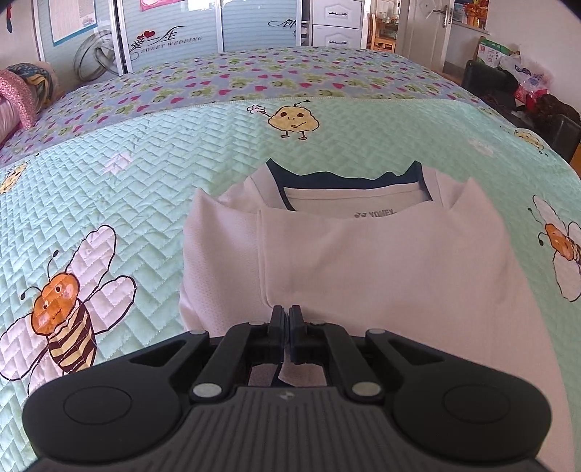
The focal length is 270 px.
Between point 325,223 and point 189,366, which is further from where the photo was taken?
point 325,223

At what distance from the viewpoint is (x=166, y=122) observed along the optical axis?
390 mm

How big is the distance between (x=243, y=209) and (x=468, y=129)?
18.42 inches

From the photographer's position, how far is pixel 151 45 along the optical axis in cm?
133.3

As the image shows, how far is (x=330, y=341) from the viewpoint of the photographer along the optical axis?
0.09 m

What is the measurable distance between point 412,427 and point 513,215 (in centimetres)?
34.1

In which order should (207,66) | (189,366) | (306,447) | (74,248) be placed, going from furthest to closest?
(207,66) → (74,248) → (189,366) → (306,447)

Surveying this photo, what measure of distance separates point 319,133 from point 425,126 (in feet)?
0.68

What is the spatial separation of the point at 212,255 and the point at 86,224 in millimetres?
175

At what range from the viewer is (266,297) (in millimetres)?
174

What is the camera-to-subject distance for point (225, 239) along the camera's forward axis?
0.659 ft

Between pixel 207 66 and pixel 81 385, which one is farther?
pixel 207 66

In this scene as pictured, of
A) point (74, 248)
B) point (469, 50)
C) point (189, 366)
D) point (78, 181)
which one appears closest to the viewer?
point (189, 366)

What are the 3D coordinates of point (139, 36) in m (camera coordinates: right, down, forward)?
(-1.024, -1.478, 1.250)

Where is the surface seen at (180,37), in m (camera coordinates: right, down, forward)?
(-0.730, -1.456, 1.357)

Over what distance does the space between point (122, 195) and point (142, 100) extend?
40.9 cm

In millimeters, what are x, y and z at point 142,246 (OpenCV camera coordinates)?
(-127, -1, 217)

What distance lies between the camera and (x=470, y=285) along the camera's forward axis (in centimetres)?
16.9

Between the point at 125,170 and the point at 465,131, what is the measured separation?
22.32 inches

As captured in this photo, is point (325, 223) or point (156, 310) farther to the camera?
point (325, 223)

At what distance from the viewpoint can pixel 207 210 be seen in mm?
216

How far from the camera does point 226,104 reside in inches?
16.80

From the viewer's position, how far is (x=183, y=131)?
1.191 feet
